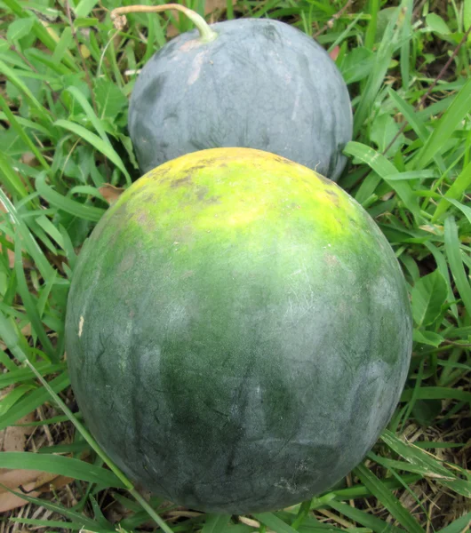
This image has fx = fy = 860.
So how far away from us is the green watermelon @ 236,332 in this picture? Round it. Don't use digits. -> Twenty-two inches.
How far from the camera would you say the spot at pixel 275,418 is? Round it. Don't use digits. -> Twenty-two inches.
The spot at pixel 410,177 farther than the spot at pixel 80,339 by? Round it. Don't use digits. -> Seven inches.
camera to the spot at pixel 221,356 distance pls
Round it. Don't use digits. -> Twenty-two inches.
